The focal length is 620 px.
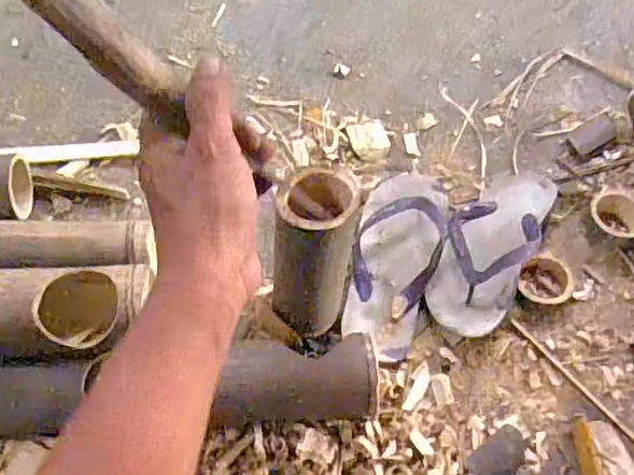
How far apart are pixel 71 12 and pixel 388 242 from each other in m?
0.477

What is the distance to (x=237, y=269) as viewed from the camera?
1.041 ft

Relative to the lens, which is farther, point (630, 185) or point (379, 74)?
point (379, 74)

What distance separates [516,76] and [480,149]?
0.153m

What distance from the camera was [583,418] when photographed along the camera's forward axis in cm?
62.2

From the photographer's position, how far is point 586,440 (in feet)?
2.004

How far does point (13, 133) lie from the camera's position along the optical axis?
2.658 ft

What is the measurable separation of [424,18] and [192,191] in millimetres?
751

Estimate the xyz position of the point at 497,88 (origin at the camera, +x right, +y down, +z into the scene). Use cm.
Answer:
(25.9, -21.4, 88.5)

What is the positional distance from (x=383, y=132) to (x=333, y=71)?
0.441 ft

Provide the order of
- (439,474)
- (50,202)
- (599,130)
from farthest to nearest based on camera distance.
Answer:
(599,130)
(50,202)
(439,474)

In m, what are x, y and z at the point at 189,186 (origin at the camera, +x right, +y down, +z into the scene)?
(-0.066, -0.026, 0.319)

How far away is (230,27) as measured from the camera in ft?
3.136

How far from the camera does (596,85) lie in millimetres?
891

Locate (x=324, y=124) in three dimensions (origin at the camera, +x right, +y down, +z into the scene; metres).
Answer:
(0.010, -0.152, 0.829)

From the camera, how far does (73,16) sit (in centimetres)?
30.4

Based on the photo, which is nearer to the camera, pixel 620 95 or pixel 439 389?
pixel 439 389

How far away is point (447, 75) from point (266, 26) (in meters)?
0.290

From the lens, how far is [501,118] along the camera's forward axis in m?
0.849

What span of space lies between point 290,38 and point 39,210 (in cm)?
44.5

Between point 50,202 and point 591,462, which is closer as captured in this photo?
point 591,462

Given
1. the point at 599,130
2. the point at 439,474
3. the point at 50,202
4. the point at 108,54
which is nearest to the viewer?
the point at 108,54

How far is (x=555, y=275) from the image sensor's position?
0.711 m
